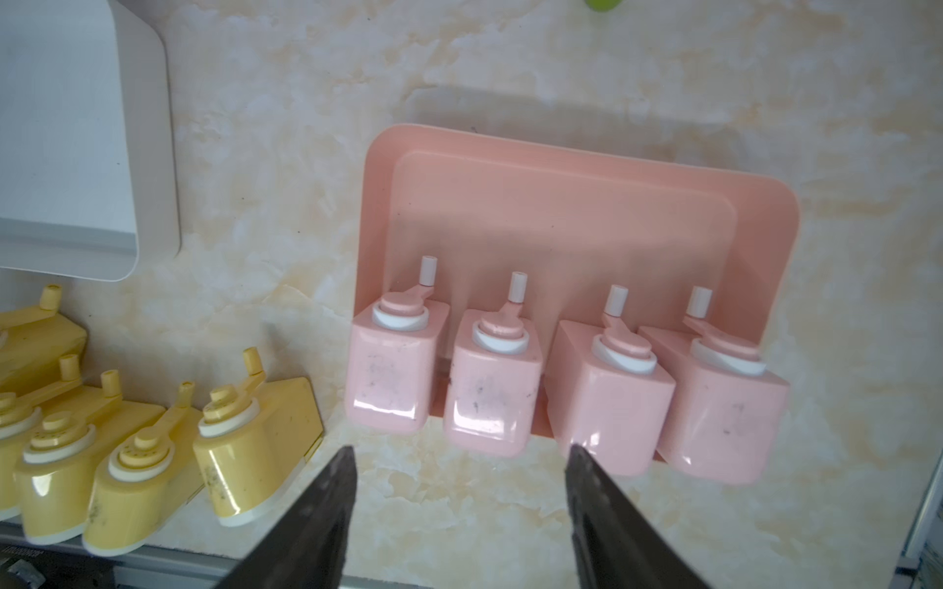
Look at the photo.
(1) I'd like to know the vertical offset, gripper frame, from my fingers' line to the pink tray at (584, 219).
Solution: 18 millimeters up
(2) find the forward offset of the pink tray from the fingertips along the gripper's pointing direction
Solution: 175 millimeters
(3) Align with the pink tray: left or right?
Solution: right
